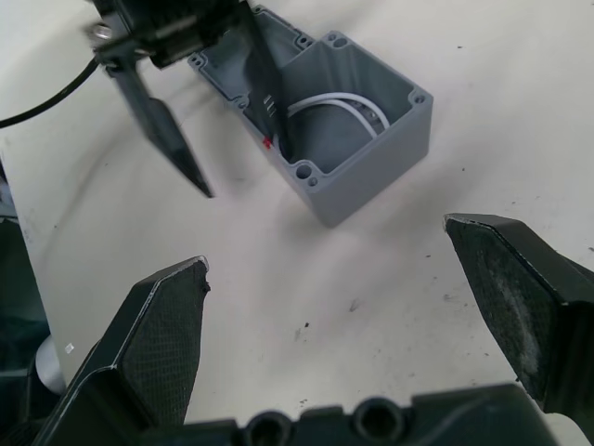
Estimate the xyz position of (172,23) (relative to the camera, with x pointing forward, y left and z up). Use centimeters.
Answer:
(15.8, 5.5, 8.7)

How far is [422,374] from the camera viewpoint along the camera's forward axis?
138 millimetres

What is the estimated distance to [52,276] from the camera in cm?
22.6

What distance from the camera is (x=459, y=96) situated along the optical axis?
19.1cm

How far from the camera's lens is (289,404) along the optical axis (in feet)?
0.493

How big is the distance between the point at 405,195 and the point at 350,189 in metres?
0.030

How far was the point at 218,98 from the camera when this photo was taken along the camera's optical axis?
24.2cm

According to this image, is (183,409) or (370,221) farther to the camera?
(370,221)

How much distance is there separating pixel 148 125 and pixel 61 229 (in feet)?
0.425

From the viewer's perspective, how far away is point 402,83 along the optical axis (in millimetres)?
168

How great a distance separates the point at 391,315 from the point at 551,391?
8.7 centimetres

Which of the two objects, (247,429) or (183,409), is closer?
(247,429)

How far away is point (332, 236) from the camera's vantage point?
17.8 centimetres

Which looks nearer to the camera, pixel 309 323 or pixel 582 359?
pixel 582 359

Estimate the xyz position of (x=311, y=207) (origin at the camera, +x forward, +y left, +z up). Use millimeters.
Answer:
(167, -6, 6)

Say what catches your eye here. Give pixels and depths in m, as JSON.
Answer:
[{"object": "box", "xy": [357, 163], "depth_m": 0.152}]

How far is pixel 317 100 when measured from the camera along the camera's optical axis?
207 millimetres

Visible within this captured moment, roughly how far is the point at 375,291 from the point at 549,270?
0.096m
